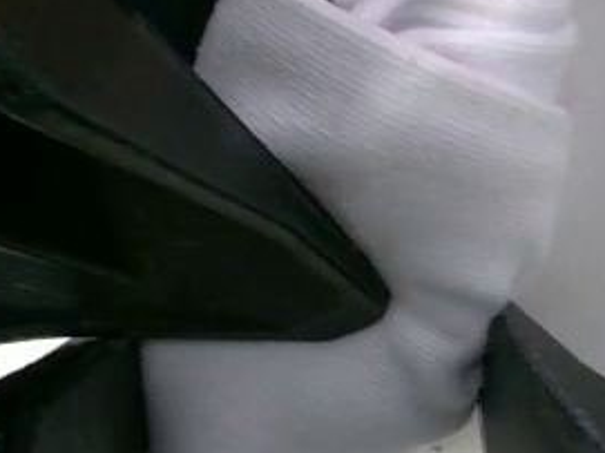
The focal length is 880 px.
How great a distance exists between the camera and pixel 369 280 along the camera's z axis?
120 mm

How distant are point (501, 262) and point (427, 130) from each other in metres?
0.023

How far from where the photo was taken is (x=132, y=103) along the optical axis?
8.2 centimetres

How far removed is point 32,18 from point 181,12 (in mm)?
50

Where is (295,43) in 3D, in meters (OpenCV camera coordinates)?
(-0.001, -0.023, 0.110)

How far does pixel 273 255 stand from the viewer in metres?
0.108

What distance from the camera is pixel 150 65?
0.088 metres

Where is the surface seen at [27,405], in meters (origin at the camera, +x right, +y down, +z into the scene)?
(-0.029, 0.019, 0.095)

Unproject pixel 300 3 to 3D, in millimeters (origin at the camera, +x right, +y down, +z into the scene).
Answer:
(0, -28, 110)

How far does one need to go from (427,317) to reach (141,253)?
43 mm

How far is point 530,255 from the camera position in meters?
0.120

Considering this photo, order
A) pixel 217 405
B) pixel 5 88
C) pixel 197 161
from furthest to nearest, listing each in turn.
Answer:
pixel 217 405, pixel 197 161, pixel 5 88

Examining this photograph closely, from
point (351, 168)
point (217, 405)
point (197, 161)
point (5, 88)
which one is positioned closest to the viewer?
point (5, 88)

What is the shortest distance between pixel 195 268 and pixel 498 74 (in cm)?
4.5

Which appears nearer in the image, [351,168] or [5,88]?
[5,88]

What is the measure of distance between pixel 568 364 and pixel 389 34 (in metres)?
0.047

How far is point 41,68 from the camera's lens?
70 millimetres

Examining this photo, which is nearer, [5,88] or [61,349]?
[5,88]

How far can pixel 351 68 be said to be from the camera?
108 mm

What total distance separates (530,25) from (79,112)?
0.062 metres

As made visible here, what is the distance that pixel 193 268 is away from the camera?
0.357ft

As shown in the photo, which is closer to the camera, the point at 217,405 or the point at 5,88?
the point at 5,88

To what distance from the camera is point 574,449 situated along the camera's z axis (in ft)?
0.271
